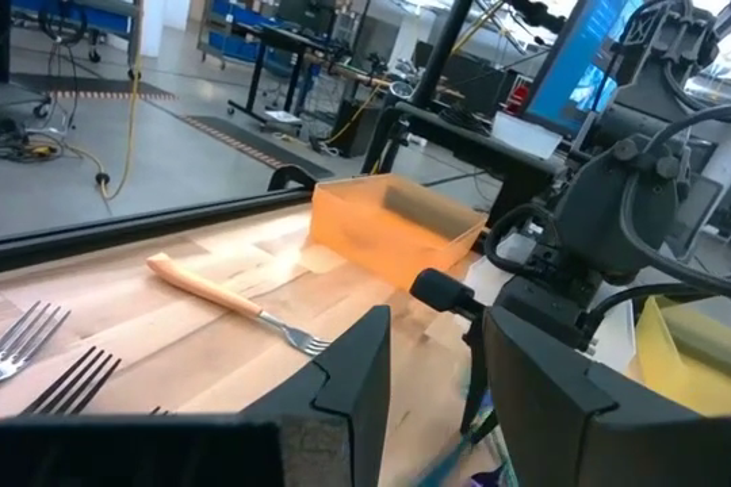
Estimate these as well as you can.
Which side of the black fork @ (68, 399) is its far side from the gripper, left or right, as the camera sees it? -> left
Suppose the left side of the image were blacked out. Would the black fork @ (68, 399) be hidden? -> yes
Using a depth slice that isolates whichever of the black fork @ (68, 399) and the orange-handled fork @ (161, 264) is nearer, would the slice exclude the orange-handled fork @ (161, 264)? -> yes
